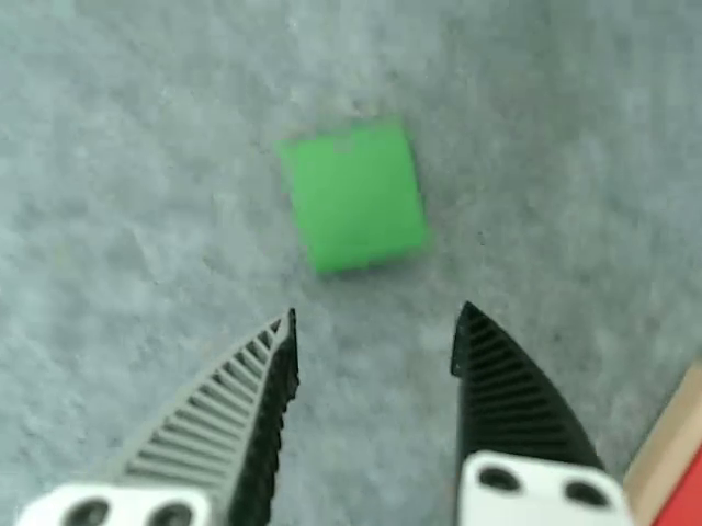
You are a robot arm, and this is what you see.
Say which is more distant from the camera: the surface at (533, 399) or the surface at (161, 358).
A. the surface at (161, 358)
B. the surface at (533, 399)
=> A
